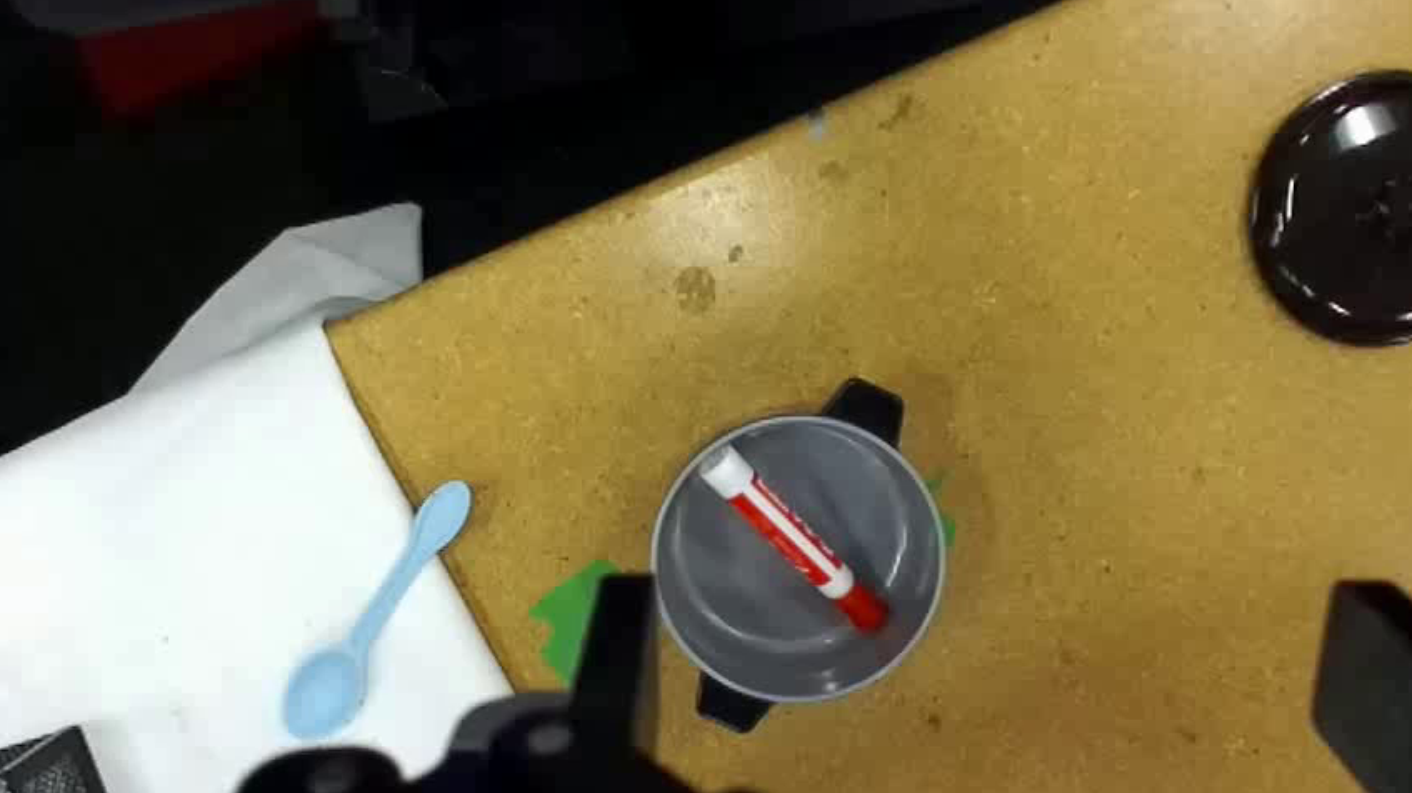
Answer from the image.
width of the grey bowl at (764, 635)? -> 5.2 inches
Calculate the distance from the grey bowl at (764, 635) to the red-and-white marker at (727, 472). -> 4.2 inches
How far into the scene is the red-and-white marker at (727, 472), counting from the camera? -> 19.9 inches
